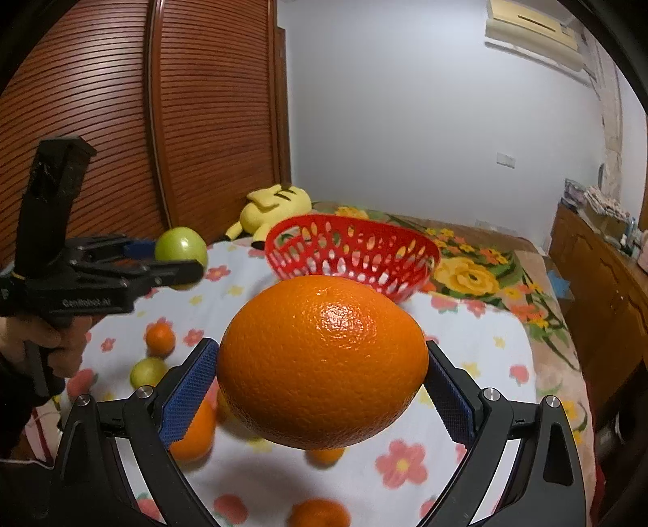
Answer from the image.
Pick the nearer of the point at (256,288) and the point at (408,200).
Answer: The point at (256,288) is nearer the lens.
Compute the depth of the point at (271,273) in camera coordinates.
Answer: Roughly 45.8 cm.
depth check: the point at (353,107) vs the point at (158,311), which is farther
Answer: Probably the point at (353,107).
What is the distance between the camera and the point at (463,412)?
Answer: About 6.2 cm.
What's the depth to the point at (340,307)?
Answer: Looks like 8.9 cm.
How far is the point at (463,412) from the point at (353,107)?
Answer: 220.6 cm
